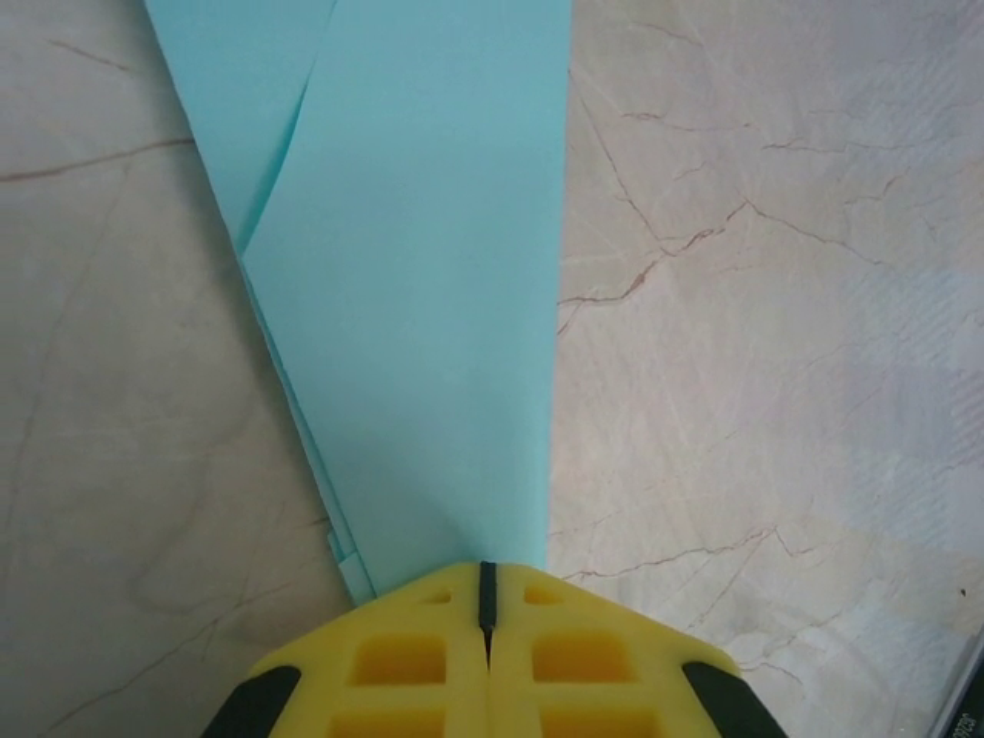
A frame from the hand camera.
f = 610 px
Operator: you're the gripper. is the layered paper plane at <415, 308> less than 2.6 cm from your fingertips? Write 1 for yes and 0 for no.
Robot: 0
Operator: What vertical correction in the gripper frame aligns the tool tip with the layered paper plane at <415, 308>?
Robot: 4.4 cm up
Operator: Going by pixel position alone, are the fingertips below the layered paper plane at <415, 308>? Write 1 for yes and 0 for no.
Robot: 1
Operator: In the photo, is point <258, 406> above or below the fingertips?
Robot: above
